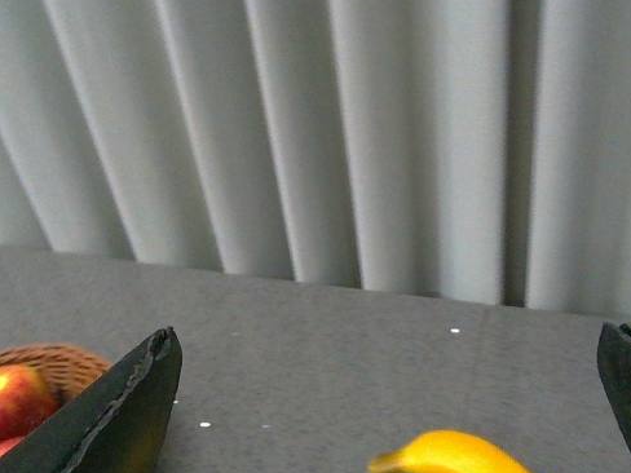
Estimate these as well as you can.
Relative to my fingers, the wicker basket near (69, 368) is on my left.
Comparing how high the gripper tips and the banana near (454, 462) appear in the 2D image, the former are higher.
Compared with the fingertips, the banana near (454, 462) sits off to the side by 7.3cm right.
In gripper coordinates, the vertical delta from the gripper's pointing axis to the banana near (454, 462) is 23.7cm down.
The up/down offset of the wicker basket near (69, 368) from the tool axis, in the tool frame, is 25.5cm down.
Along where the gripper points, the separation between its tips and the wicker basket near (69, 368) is 23.8cm.
